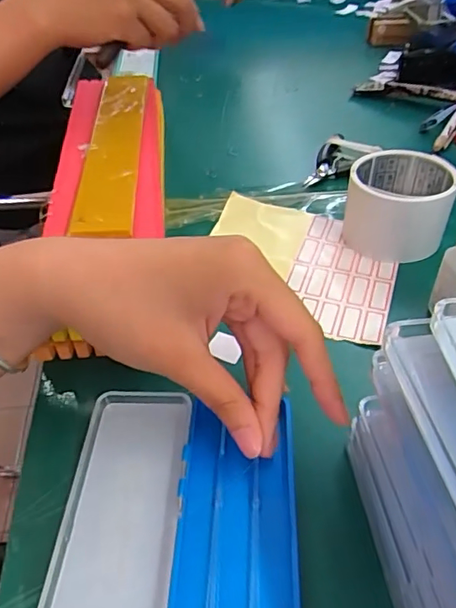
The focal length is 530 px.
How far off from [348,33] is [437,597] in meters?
0.884

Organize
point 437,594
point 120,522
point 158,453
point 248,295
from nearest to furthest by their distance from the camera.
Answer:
point 437,594 < point 248,295 < point 120,522 < point 158,453

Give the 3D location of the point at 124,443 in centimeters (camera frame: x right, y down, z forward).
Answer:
(-5.6, 7.6, 28.4)

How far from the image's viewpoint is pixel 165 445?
0.284 m

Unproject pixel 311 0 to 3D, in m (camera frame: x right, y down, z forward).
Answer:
(0.152, -0.548, 0.966)

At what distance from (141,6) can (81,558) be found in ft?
1.337

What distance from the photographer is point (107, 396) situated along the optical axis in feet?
0.978

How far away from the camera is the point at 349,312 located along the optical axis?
35.7cm

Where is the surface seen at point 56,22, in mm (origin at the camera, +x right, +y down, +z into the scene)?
(-138, -227, 430)

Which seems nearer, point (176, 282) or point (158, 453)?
point (176, 282)

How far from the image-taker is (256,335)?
250mm

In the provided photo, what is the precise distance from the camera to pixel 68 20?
0.430m

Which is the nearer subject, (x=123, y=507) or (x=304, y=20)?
(x=123, y=507)

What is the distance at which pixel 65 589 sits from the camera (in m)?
0.229

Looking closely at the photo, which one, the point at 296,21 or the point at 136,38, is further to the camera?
the point at 296,21

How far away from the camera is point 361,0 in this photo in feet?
3.062

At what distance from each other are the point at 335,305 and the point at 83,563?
22.3 centimetres

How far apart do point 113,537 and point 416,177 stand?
0.340m

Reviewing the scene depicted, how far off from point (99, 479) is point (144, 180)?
0.299 m

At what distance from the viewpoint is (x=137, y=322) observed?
0.234 m

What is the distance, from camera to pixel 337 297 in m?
0.371

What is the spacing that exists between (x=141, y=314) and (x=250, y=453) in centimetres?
8.5

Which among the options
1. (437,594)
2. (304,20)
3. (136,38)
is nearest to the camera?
(437,594)
